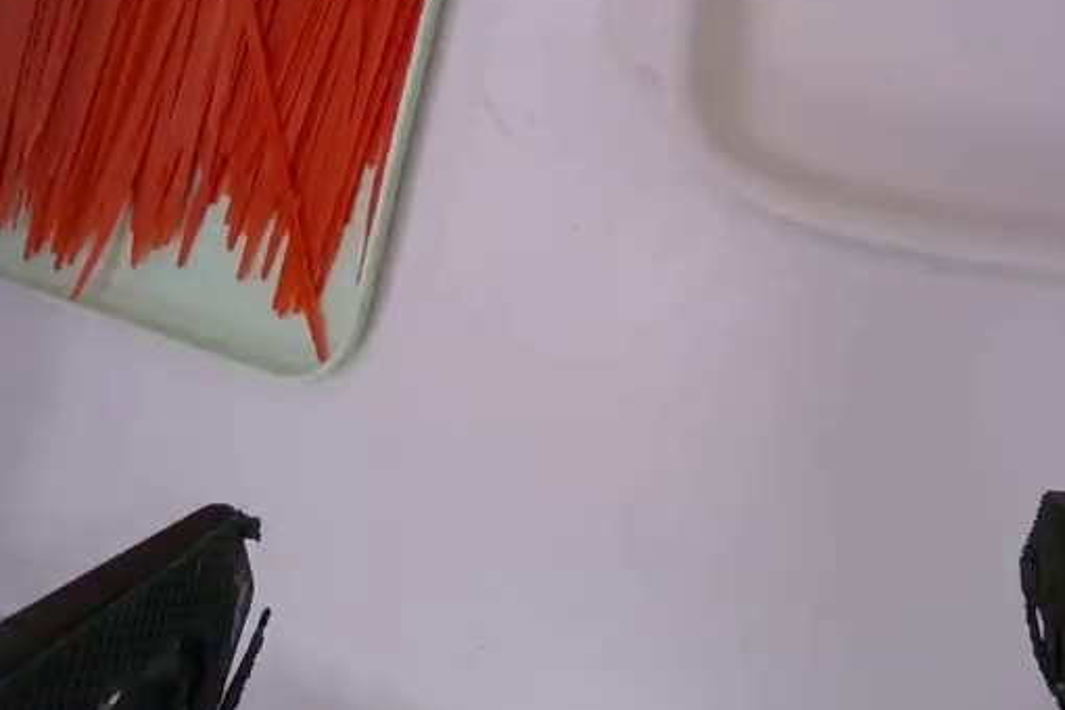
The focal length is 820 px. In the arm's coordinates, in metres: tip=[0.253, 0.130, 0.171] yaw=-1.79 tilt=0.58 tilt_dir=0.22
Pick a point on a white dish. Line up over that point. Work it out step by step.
White dish: pixel (969, 247)
Spot straight below the gripper: (798, 378)
Offset right in the image: about 0.055 m
Offset up in the image: about 0.043 m
Image right, in the arm's axes = (cos(yaw), sin(yaw)) = (cos(-1.79), sin(-1.79)) = (-0.217, -0.976)
Image up, in the arm's axes = (-sin(yaw), cos(yaw)) = (0.976, -0.217)
Move = offset right * image right + offset up * image up = 0.055 * (-0.217, -0.976) + 0.043 * (0.976, -0.217) = (0.030, -0.063) m
New position = tip + move = (0.253, 0.130) + (0.030, -0.063) = (0.283, 0.067) m
Distance to move = sqrt(0.030^2 + (-0.063)^2) = 0.070 m
Lined up before moving (within 0.02 m)? 0.070 >= 0.02, so no
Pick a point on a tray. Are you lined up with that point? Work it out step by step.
Tray: pixel (220, 310)
Spot straight below the gripper: (798, 378)
Offset right in the image: about -0.249 m
Offset up in the image: about 0.026 m
Image right, in the arm's axes = (cos(yaw), sin(yaw)) = (cos(-1.79), sin(-1.79)) = (-0.217, -0.976)
Image up, in the arm's axes = (-sin(yaw), cos(yaw)) = (0.976, -0.217)
Move = offset right * image right + offset up * image up = -0.249 * (-0.217, -0.976) + 0.026 * (0.976, -0.217) = (0.079, 0.237) m
New position = tip + move = (0.253, 0.130) + (0.079, 0.237) = (0.332, 0.367) m
Distance to move = sqrt(0.079^2 + 0.237^2) = 0.250 m
Lined up (within 0.02 m)? 0.250 >= 0.02, so no
